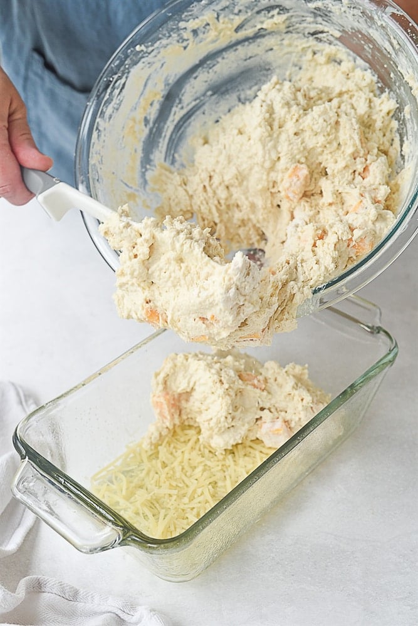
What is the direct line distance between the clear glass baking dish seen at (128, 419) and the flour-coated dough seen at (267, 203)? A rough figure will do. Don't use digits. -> One hundred sixty-three millimetres.
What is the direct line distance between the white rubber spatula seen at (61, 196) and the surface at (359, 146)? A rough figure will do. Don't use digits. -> One hundred eighty-one millimetres.
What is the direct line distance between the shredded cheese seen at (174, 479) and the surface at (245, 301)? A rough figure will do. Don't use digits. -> One hundred forty-four millimetres.
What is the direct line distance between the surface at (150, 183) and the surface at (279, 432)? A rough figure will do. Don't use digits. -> One hundred eighty-four millimetres.
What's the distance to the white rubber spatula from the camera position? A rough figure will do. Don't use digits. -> Six hundred thirty-eight millimetres.
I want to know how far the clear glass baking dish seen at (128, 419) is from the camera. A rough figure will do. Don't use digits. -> Seven hundred three millimetres.
